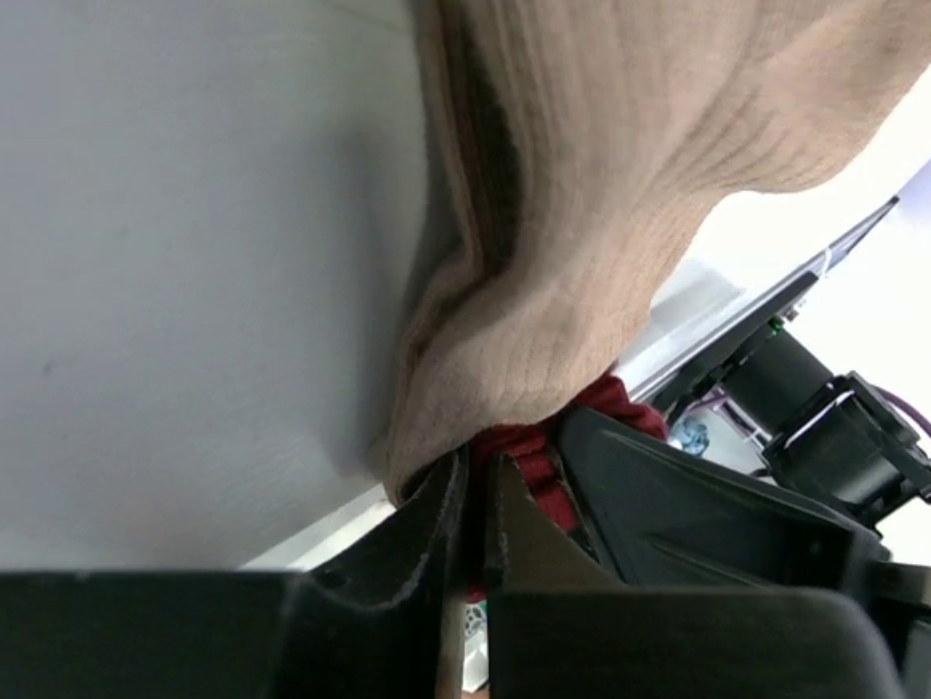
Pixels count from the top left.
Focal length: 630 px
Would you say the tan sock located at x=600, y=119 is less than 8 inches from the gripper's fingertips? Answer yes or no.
yes

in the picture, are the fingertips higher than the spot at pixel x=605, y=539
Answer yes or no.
yes

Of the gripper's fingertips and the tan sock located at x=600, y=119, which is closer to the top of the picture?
the tan sock located at x=600, y=119

